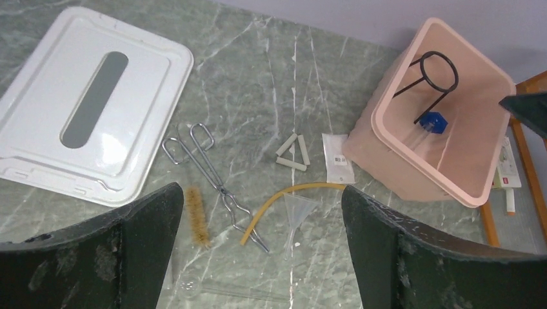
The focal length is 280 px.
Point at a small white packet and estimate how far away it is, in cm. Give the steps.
Pixel: (340, 175)
Edge pixels: (336, 134), (341, 182)
Apparent size = sqrt((341 - 336)^2 + (182 - 134)^2) = 48 px
Actual size: about 9.2 cm
Depth = focal length * actual size / apparent size = 280 * 9.2 / 48 = 53.7 cm
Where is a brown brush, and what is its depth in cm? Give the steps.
Pixel: (194, 205)
Edge pixels: (190, 186), (202, 246)
Apparent size = sqrt((202 - 190)^2 + (246 - 186)^2) = 61 px
Actual size: about 9.0 cm
Depth = focal length * actual size / apparent size = 280 * 9.0 / 61 = 41.3 cm
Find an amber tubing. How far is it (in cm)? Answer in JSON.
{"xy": [316, 185], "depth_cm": 49.1}
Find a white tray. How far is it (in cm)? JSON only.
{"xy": [79, 146], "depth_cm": 39.3}
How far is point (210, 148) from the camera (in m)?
0.459
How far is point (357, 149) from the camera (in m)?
0.474
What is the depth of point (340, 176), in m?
0.511
